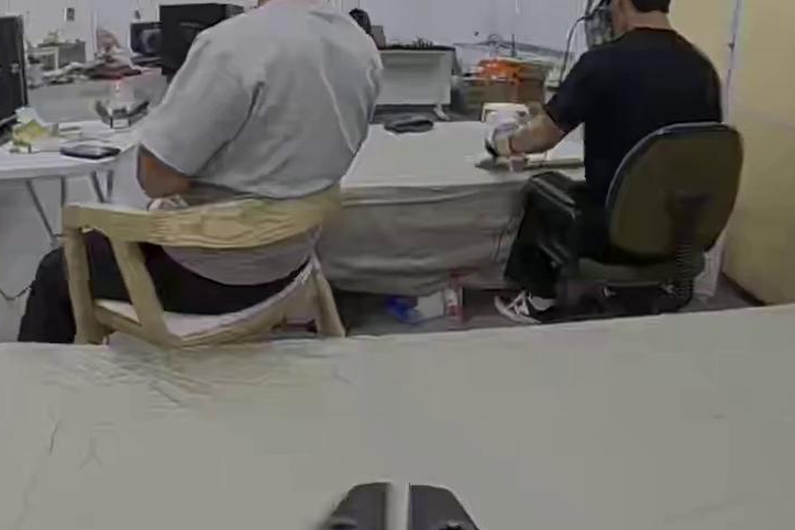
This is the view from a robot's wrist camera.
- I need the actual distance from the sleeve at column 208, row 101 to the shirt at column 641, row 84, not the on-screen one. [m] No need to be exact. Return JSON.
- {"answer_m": 1.1}
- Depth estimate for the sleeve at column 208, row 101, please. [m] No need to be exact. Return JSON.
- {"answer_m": 1.0}
